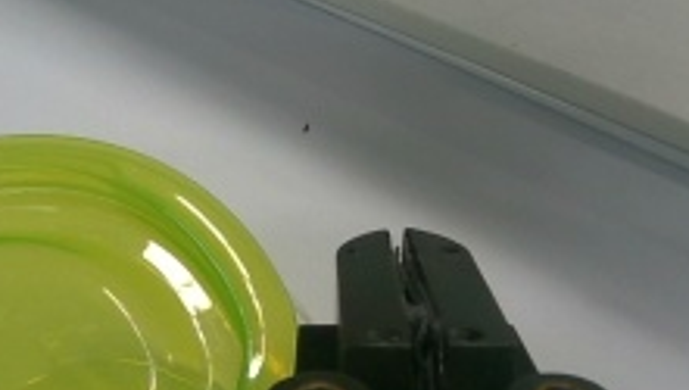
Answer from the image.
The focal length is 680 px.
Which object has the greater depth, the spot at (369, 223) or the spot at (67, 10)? the spot at (67, 10)
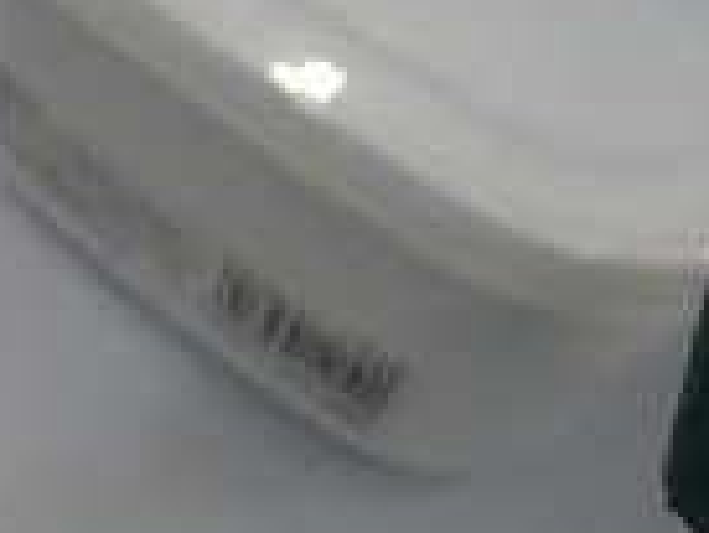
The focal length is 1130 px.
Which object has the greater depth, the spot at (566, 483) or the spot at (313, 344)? the spot at (566, 483)
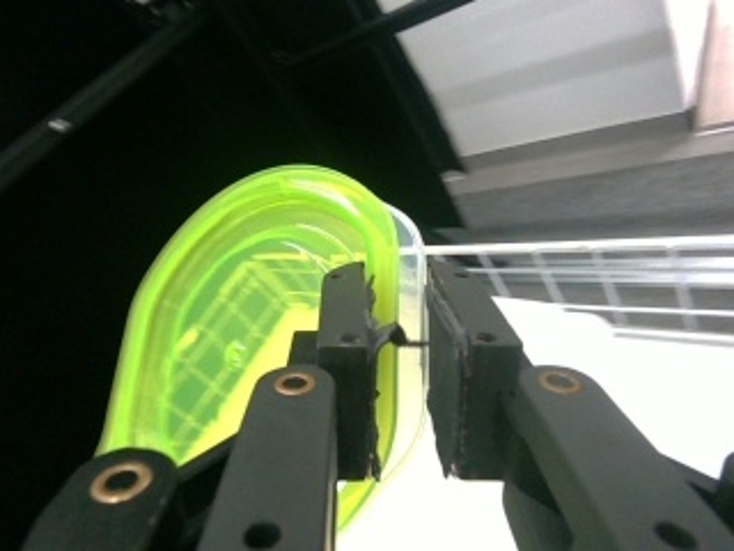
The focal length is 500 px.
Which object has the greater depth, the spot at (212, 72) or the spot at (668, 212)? the spot at (668, 212)
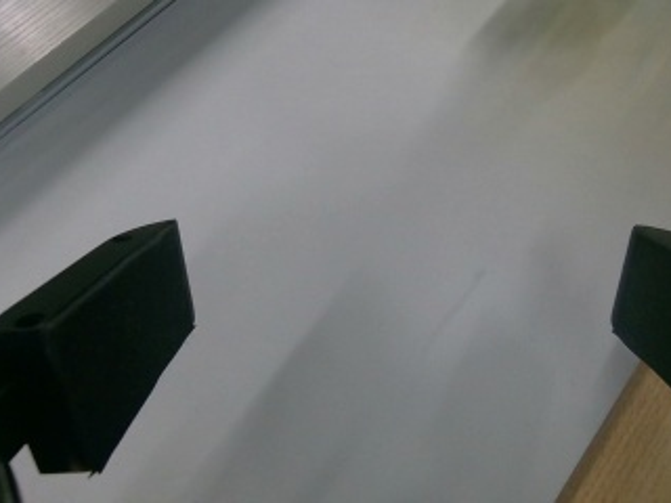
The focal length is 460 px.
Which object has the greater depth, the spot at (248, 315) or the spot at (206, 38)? the spot at (206, 38)
